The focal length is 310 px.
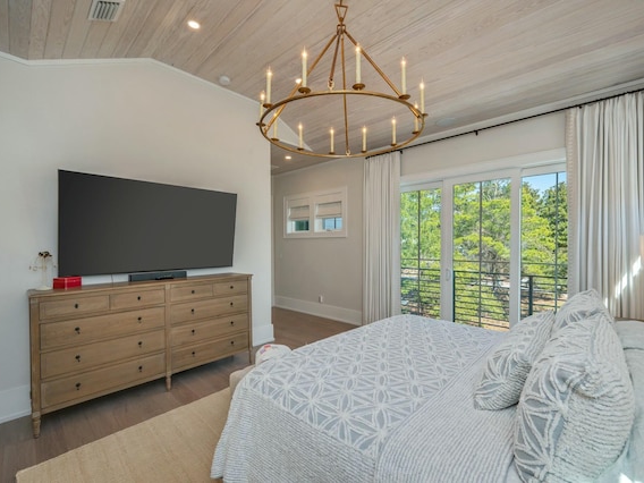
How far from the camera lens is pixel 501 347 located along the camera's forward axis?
1346 millimetres

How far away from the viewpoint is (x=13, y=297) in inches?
98.5

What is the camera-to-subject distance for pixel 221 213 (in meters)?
3.54

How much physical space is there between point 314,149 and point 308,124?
74cm

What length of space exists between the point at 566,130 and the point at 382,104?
191 centimetres

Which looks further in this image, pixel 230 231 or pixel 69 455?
pixel 230 231

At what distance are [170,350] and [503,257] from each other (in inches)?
145

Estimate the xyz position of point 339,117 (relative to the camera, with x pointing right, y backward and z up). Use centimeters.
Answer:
(23, -382, 156)

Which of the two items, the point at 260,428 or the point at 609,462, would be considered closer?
the point at 609,462

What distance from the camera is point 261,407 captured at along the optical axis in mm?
1396

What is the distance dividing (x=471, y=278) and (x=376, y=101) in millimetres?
2432

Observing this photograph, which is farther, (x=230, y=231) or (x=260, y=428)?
(x=230, y=231)

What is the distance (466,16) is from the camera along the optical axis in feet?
7.10

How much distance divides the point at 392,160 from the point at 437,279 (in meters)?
1.82

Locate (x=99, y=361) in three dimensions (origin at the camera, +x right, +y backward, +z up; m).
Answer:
(-1.76, -2.51, -0.95)

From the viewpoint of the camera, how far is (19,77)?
2521 mm

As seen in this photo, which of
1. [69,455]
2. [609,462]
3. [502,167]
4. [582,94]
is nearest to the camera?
[609,462]

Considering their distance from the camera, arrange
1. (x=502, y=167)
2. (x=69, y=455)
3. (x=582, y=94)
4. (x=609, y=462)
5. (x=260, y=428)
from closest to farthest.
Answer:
(x=609, y=462) → (x=260, y=428) → (x=69, y=455) → (x=582, y=94) → (x=502, y=167)

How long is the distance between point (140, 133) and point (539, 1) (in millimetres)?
3486

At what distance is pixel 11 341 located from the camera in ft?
8.21

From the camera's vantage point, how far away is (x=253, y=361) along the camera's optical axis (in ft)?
11.4

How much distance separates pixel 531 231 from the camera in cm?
334

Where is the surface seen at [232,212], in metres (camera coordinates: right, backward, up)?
(-1.03, -3.62, 0.34)
